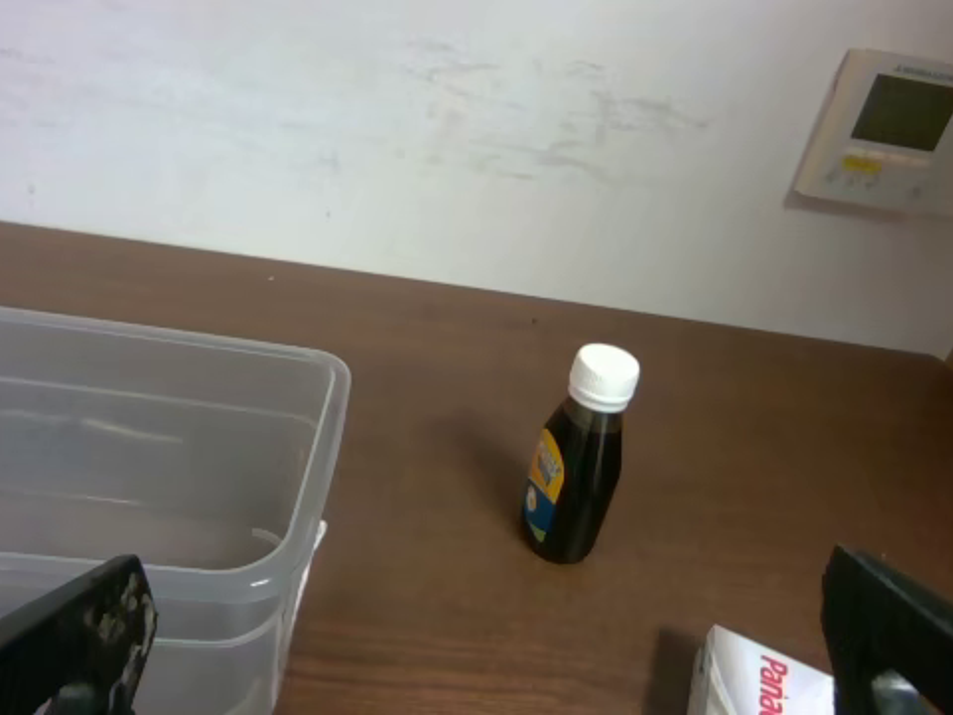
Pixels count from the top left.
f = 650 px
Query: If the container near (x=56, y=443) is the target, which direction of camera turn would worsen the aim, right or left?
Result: right
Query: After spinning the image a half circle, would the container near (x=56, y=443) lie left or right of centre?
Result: right
